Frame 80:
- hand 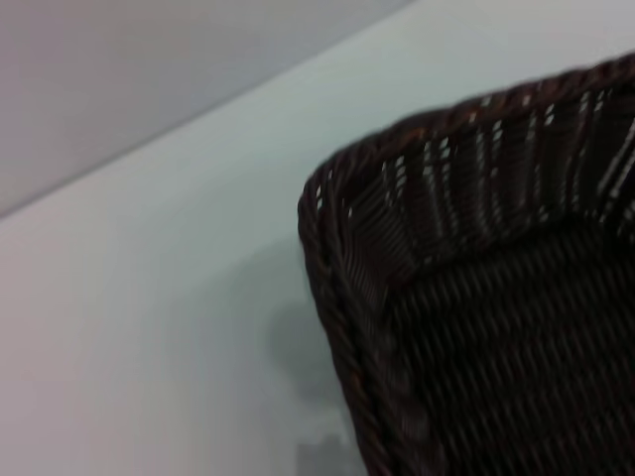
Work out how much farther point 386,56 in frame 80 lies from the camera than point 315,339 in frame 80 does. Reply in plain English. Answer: About 3.2 in further away.
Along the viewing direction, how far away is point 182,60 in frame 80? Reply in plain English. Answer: Around 15.1 in.
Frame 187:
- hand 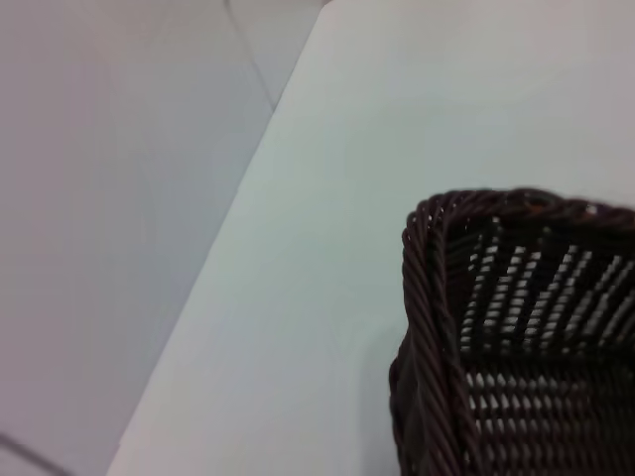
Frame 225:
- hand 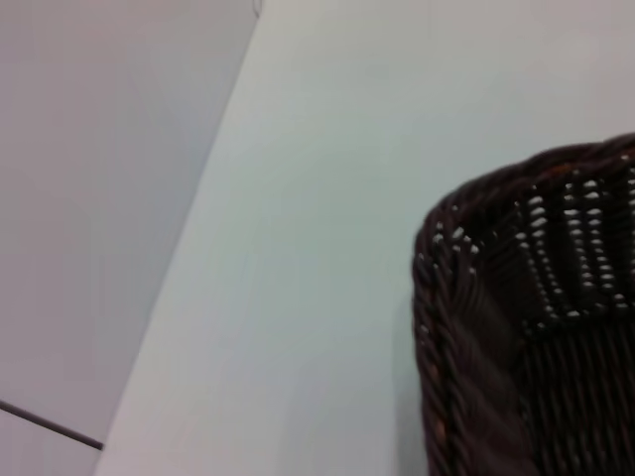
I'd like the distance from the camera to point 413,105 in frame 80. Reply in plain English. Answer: The depth is 16.1 in.
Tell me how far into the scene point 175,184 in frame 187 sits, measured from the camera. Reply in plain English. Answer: It's roughly 19.5 in from the lens.
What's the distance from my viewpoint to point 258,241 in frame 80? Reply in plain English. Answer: It's about 15.1 in away.
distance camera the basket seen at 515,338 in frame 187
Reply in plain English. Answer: About 15.9 in from the camera.
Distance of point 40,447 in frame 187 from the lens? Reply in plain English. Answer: Around 14.6 in.
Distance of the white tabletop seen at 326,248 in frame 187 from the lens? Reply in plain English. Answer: Depth: 20.7 in.
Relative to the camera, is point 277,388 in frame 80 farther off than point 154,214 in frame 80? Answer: No.
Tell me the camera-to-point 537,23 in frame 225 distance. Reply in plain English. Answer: About 19.9 in from the camera.
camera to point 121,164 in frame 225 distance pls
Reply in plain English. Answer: Maybe 17.0 in.
